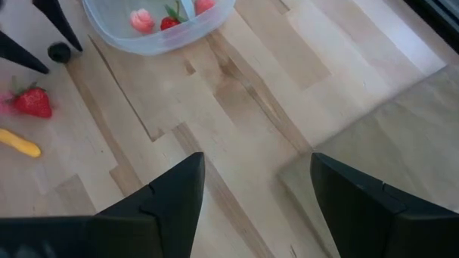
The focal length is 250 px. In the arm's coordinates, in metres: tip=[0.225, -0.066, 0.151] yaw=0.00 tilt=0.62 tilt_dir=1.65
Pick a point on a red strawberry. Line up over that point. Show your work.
Red strawberry: pixel (31, 103)
Spot straight below the gripper: (259, 178)
Offset right in the picture ~ -0.250 m
Offset up in the picture ~ 0.079 m
Picture right, in the arm's axes = (cos(yaw), sin(yaw)) = (cos(0.00), sin(0.00)) = (1.000, 0.000)
Picture up, in the arm's axes = (-sin(yaw), cos(yaw)) = (0.000, 1.000)
Move = offset right * picture right + offset up * picture up = -0.250 * (1.000, 0.000) + 0.079 * (0.000, 1.000) = (-0.250, 0.079) m
Target = tip + move = (0.225, -0.066) + (-0.250, 0.079) = (-0.025, 0.013) m
Length of the move = sqrt((-0.250)**2 + 0.079**2) = 0.262 m
Lined up before moving (within 0.02 m)? 0.262 >= 0.02, so no
